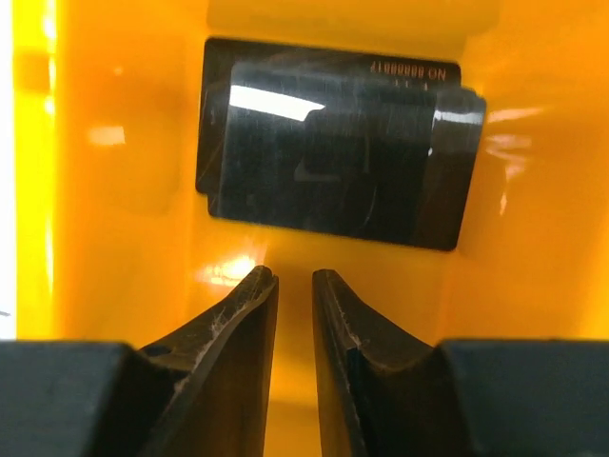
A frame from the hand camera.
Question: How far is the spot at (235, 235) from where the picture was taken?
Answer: about 15.5 cm

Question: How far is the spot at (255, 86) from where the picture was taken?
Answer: about 14.3 cm

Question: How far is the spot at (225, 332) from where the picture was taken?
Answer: about 8.4 cm

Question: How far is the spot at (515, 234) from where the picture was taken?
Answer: about 12.5 cm

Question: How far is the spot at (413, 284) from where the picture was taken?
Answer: about 15.6 cm

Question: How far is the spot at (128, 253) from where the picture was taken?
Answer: about 12.1 cm

